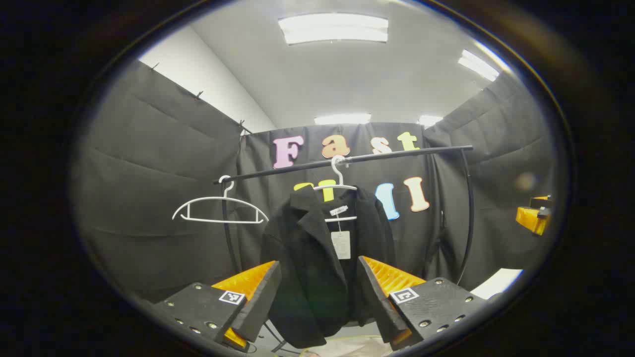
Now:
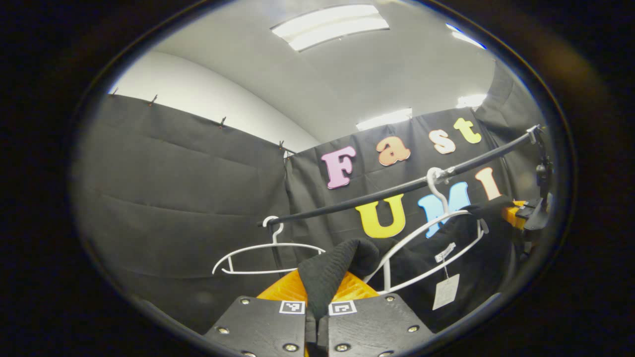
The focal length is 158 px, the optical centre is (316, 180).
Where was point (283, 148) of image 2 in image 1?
[242, 126]
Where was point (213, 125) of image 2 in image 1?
[190, 96]
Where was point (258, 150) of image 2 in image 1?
[220, 125]
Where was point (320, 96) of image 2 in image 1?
[291, 86]
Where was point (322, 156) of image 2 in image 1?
[274, 140]
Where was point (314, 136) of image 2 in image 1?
[274, 123]
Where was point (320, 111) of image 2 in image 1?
[285, 99]
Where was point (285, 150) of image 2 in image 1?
[243, 129]
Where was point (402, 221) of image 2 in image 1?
hidden
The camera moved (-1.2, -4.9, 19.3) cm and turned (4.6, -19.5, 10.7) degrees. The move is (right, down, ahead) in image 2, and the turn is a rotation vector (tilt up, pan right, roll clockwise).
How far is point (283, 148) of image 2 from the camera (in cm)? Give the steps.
Same point in image 1: (242, 126)
Lens distortion: too large to triangulate
Estimated depth ≈ 163.2 cm
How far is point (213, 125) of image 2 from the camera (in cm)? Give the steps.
Same point in image 1: (190, 96)
Lens distortion: too large to triangulate
Estimated depth ≈ 100.7 cm
